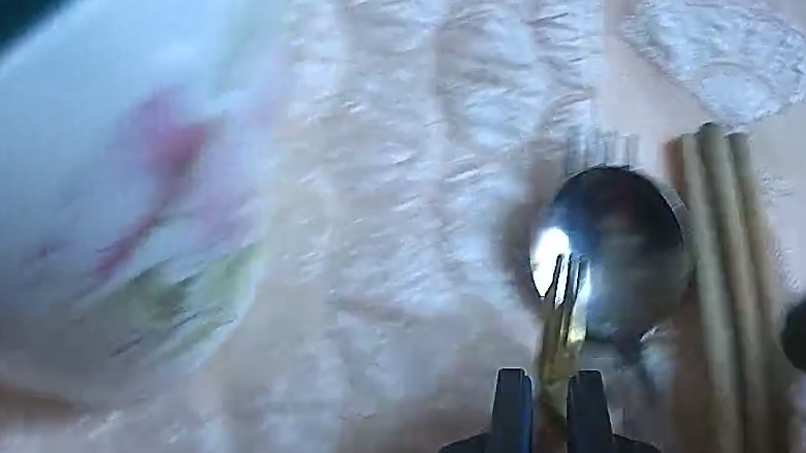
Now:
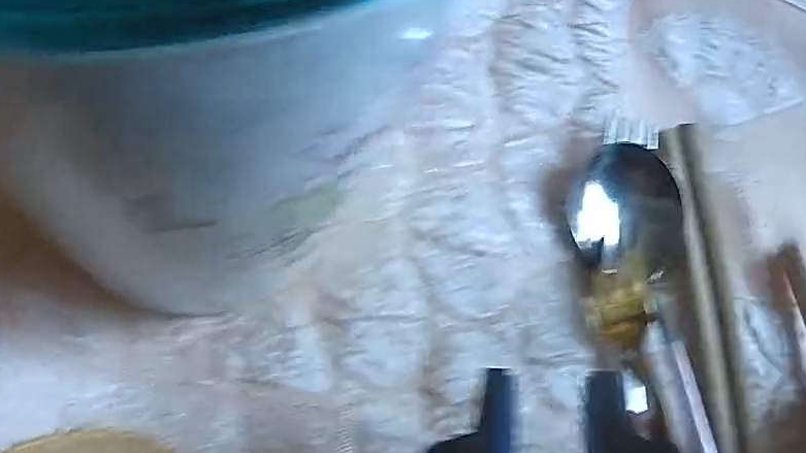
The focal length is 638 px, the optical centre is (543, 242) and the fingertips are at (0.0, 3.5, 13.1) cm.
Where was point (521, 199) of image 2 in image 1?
[469, 247]
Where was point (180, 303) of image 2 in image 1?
[92, 395]
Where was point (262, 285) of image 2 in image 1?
[170, 373]
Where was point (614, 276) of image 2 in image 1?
[583, 339]
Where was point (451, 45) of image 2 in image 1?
[388, 65]
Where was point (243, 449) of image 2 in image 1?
out of view
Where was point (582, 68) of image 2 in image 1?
[547, 73]
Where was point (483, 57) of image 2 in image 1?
[424, 74]
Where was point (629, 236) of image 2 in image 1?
[604, 285]
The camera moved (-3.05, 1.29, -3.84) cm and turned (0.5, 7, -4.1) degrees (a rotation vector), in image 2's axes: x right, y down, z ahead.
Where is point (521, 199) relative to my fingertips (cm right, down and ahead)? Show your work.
In image 1: (469, 247)
Lens distortion: small
Without the rotation = (469, 247) rotated by (-0.5, -7, 4.1) degrees = (388, 244)
Parallax in x = 388 − 521 = -133 px
Pixels from centre = 388 − 543 = -155 px
Depth = (focal length × move right − pixels from centre × move ahead) / parallax = (638 × (-3.05) − (-155) × (-3.84)) / (-133) = (-1945.9 − 595.2) / (-133) = -2541.1 / (-133) = 19.1 cm
Right of the camera = (x − centre x) × depth / focal length = (521 − 543) × 19.1 / 638 = -0.7 cm
Down from the camera = (y − centre y) × depth / focal length = (199 − 242) × 19.1 / 638 = -1.3 cm
From the fingertips = (right, down, depth) − fingertips = (-0.7, -1.3, 19.1) − (0.0, 3.5, 13.1) = (-0.7, -4.8, 6.0) cm
Between the fingers? no
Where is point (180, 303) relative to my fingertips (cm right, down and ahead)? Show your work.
In image 1: (92, 395)
Lens distortion: too large to triangulate
Estimated depth ≈ 12.9 cm
Right of the camera ≈ -8.3 cm
Down from the camera ≈ 1.4 cm
From the fingertips = (right, down, depth) − fingertips = (-8.3, 1.4, 12.9) − (0.0, 3.5, 13.1) = (-8.3, -2.1, -0.2) cm
Between the fingers? no
